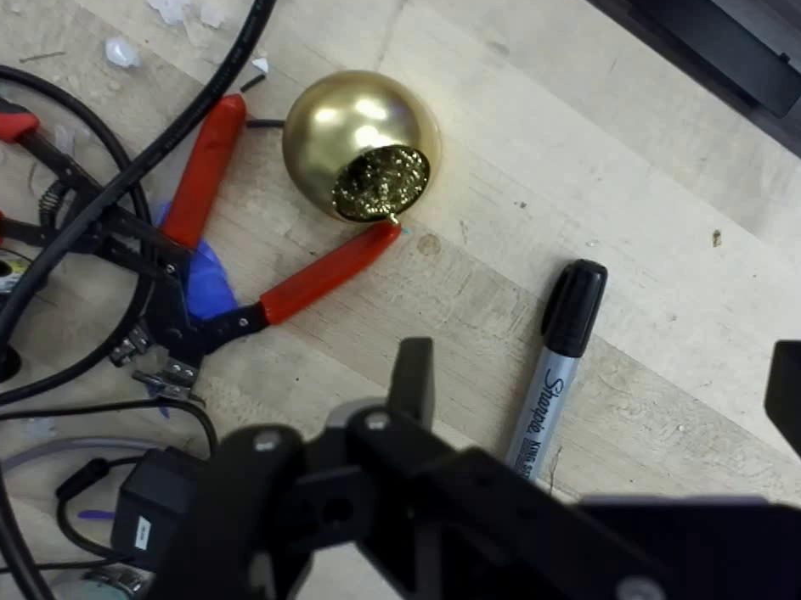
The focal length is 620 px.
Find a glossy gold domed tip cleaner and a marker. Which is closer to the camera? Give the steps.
Glossy gold domed tip cleaner: at (359, 132), depth ≈ 24.9 cm
Marker: at (574, 300), depth ≈ 32.1 cm
Depths: 24.9 < 32.1
Answer: glossy gold domed tip cleaner
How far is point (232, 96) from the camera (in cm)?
30.2
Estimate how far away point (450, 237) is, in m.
0.33
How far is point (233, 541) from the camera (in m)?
0.09
